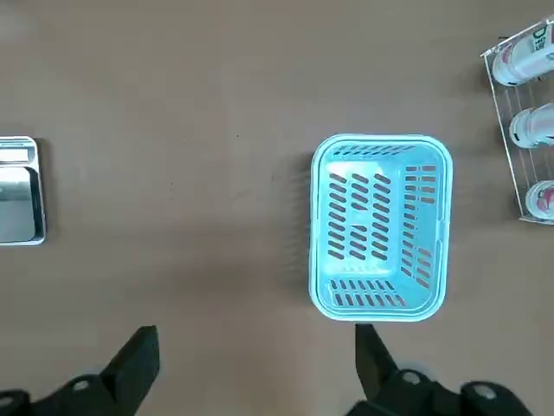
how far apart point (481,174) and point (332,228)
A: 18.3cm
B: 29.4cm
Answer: B
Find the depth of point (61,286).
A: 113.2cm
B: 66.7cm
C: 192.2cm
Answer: B
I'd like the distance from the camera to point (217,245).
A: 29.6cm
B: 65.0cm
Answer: B
